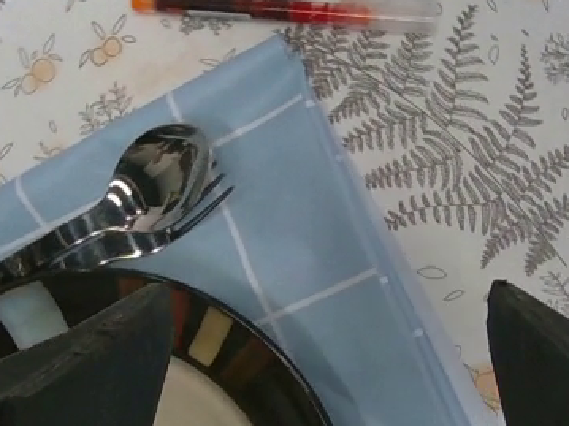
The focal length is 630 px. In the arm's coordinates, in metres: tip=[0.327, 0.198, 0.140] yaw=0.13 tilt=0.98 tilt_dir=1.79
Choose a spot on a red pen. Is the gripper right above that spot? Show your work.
Red pen: pixel (360, 11)
Going straight down, the gripper lands at: (367, 290)
Gap right in the image ≈ -0.002 m
Gap up in the image ≈ 0.120 m
Image right, in the arm's axes = (cos(yaw), sin(yaw)) = (cos(0.13), sin(0.13)) = (0.992, 0.130)
Image up, in the arm's axes = (-sin(yaw), cos(yaw)) = (-0.130, 0.992)
Move = gap right × image right + gap up × image up = -0.002 × (0.992, 0.130) + 0.120 × (-0.130, 0.992) = (-0.018, 0.119) m
Target = tip + move = (0.327, 0.198) + (-0.018, 0.119) = (0.309, 0.317) m
Length of the move = √((-0.018)² + 0.119²) = 0.120 m
Lined up (within 0.02 m)? 0.120 ≥ 0.02, so no
